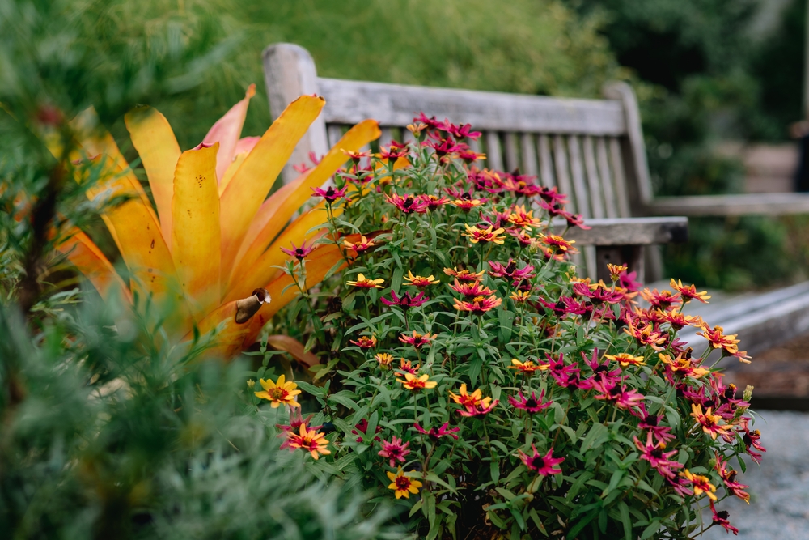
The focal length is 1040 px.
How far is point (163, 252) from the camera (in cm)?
231.5
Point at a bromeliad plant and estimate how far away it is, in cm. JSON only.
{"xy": [206, 219], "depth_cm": 224.4}
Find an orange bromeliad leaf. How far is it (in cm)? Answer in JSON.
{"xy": [262, 173], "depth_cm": 238.3}
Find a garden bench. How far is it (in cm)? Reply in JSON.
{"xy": [506, 141], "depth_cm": 332.0}
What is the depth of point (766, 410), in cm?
399.2
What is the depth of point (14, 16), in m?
1.45
